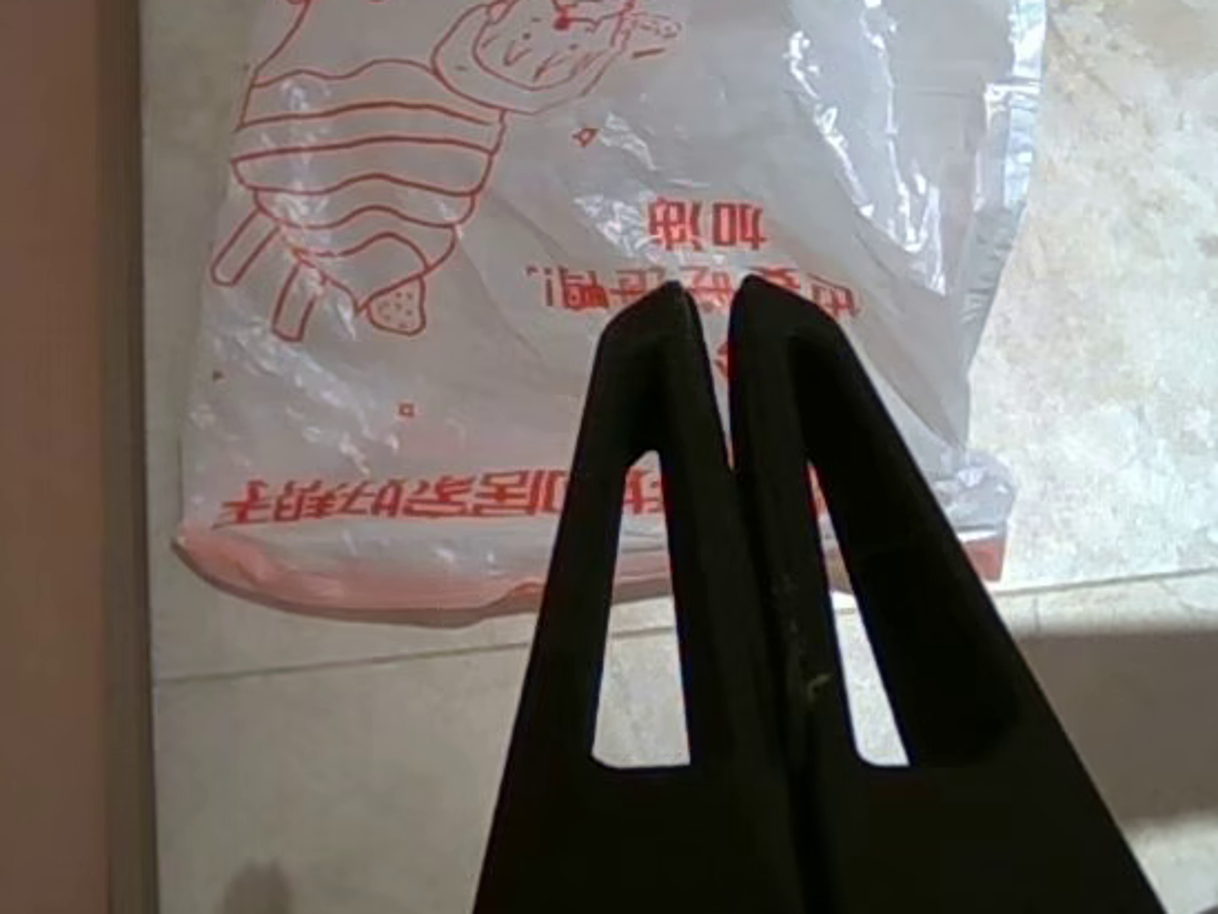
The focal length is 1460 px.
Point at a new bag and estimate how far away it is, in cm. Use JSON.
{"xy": [606, 134], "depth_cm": 61.4}
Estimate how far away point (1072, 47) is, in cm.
80.7
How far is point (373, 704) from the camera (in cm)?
69.7
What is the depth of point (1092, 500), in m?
0.72
